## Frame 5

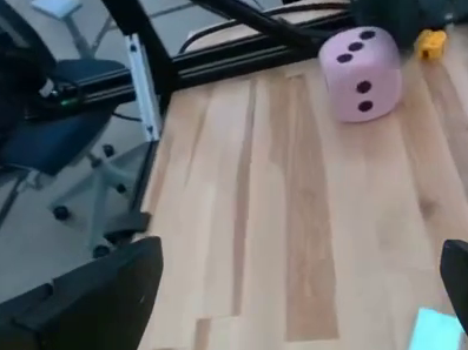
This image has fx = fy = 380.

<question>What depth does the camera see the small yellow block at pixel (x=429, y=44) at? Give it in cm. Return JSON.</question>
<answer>{"value_cm": 46.6}</answer>
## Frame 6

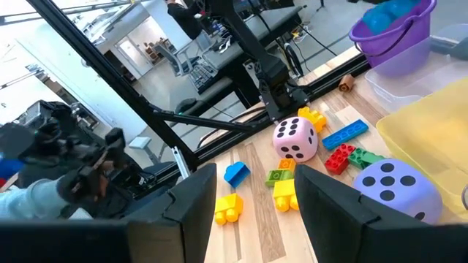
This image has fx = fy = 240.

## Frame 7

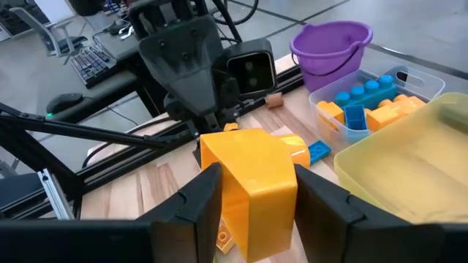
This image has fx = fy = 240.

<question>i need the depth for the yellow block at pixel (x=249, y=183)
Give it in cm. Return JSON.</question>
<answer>{"value_cm": 8.9}</answer>
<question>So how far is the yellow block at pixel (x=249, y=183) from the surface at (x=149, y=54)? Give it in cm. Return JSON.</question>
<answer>{"value_cm": 13.2}</answer>
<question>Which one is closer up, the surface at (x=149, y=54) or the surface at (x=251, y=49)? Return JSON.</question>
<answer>{"value": "surface at (x=149, y=54)"}</answer>
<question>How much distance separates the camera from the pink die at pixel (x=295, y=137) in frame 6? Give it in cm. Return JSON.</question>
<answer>{"value_cm": 50.9}</answer>
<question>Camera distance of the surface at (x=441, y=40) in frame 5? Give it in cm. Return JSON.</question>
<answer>{"value_cm": 46.3}</answer>
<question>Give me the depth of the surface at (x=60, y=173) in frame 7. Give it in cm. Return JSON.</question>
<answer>{"value_cm": 51.1}</answer>
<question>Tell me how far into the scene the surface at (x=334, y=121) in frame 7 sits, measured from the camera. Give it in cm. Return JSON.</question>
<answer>{"value_cm": 41.2}</answer>
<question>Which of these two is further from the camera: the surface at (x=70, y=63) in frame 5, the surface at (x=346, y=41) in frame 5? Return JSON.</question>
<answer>{"value": "surface at (x=70, y=63) in frame 5"}</answer>
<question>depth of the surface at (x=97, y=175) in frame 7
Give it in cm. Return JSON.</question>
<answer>{"value_cm": 57.6}</answer>
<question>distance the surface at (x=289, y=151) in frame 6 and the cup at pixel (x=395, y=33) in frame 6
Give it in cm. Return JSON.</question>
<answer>{"value_cm": 32.6}</answer>
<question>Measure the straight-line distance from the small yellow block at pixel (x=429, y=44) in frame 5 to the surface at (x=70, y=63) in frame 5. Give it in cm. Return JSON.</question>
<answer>{"value_cm": 143.0}</answer>
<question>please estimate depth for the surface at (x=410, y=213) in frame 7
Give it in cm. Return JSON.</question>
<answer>{"value_cm": 34.4}</answer>
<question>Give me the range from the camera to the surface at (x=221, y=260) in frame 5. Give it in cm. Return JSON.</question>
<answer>{"value_cm": 39.6}</answer>
